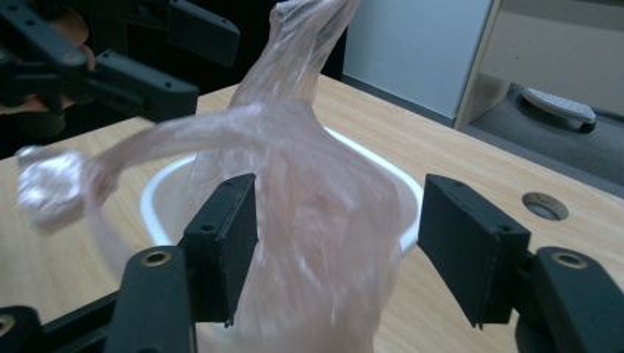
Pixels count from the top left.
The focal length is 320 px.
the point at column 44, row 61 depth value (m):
0.133
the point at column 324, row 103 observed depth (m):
0.589
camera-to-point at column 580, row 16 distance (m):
1.120
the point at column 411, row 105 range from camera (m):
1.729
